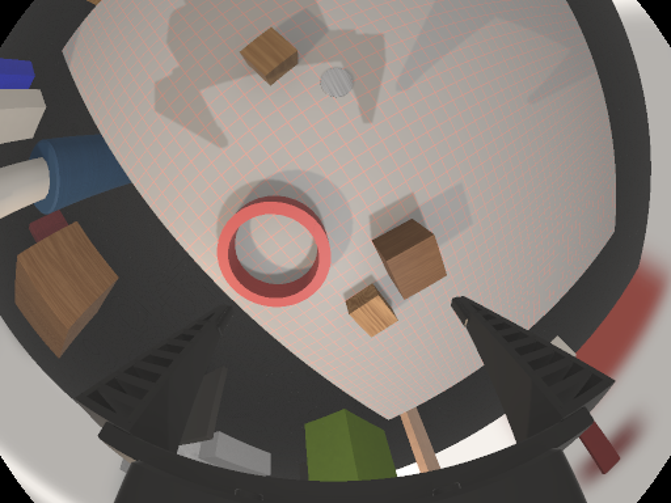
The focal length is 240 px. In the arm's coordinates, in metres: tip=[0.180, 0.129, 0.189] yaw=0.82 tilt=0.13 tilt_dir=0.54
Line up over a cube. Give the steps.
Cube: at (410, 257)
Spot straight below the gripper: (323, 230)
Gap right in the picture ≈ 0.066 m
Gap up in the picture ≈ -0.021 m
Picture right, in the arm's axes = (cos(yaw), sin(yaw)) = (cos(0.82), sin(0.82)) = (0.682, 0.731)
Picture up, in the arm's axes = (-sin(yaw), cos(yaw)) = (-0.731, 0.682)
Move = gap right · picture right + gap up · picture up = 0.066 · (0.682, 0.731) + (-0.021) · (-0.731, 0.682) = (0.060, 0.034) m
Target = tip + move = (0.180, 0.129) + (0.060, 0.034) = (0.240, 0.163) m
Distance to move = √(0.060² + 0.034²) = 0.069 m
Lined up before moving (within 0.02 m)? 0.069 ≥ 0.02, so no
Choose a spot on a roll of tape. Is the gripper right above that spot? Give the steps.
Roll of tape: at (264, 288)
Spot straight below the gripper: (323, 230)
Gap right in the picture ≈ -0.058 m
Gap up in the picture ≈ -0.055 m
Picture right, in the arm's axes = (cos(yaw), sin(yaw)) = (cos(0.82), sin(0.82)) = (0.682, 0.731)
Picture up, in the arm's axes = (-sin(yaw), cos(yaw)) = (-0.731, 0.682)
Move = gap right · picture right + gap up · picture up = -0.058 · (0.682, 0.731) + (-0.055) · (-0.731, 0.682) = (0.001, -0.080) m
Target = tip + move = (0.180, 0.129) + (0.001, -0.080) = (0.181, 0.049) m
Distance to move = √(0.001² + (-0.080)²) = 0.080 m
Lined up (within 0.02 m)? 0.080 ≥ 0.02, so no
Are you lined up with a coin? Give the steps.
Coin: at (336, 83)
Spot straight below the gripper: (323, 230)
Gap right in the picture ≈ 0.018 m
Gap up in the picture ≈ 0.118 m
Picture right, in the arm's axes = (cos(yaw), sin(yaw)) = (cos(0.82), sin(0.82)) = (0.682, 0.731)
Picture up, in the arm's axes = (-sin(yaw), cos(yaw)) = (-0.731, 0.682)
Move = gap right · picture right + gap up · picture up = 0.018 · (0.682, 0.731) + 0.118 · (-0.731, 0.682) = (-0.074, 0.094) m
Target = tip + move = (0.180, 0.129) + (-0.074, 0.094) = (0.106, 0.223) m
Distance to move = √((-0.074)² + 0.094²) = 0.120 m
Lined up (within 0.02 m)? 0.120 ≥ 0.02, so no
